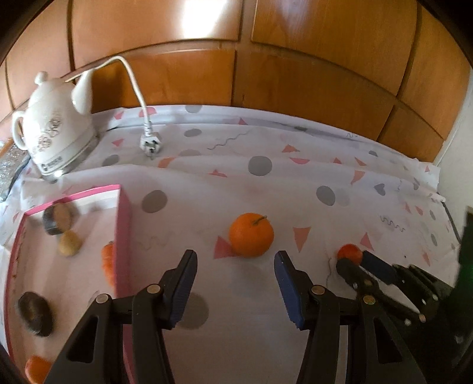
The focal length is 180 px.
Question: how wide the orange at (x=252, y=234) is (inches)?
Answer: 1.5 in

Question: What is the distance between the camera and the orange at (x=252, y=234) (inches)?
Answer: 5.5 in

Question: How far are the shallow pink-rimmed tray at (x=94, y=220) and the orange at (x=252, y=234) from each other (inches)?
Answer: 6.6 in

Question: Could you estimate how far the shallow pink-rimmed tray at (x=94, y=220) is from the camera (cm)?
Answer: 15.5 cm

